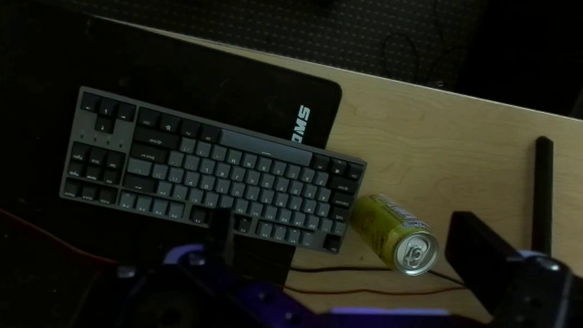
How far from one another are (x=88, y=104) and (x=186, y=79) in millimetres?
114

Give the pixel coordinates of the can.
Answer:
(390, 226)

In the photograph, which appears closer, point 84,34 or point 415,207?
point 84,34

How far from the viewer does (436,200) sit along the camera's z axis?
0.582m

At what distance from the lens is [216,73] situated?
0.484 meters

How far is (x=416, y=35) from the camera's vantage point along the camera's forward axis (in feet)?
4.527

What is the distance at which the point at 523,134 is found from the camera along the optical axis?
0.587 m

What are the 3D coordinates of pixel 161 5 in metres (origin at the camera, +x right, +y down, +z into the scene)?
(-0.391, -0.476, 1.191)

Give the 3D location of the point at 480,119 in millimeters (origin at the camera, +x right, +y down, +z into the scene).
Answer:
(262, -62, 570)

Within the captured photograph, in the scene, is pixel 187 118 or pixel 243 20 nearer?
pixel 187 118

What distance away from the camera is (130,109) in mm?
446

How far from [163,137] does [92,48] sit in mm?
128

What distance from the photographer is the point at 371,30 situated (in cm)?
134.3

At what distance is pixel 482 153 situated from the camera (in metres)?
0.580

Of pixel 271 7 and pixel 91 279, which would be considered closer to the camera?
pixel 91 279

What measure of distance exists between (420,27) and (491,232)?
1.372 meters

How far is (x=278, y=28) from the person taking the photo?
4.200ft

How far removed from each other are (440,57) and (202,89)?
115.7 cm
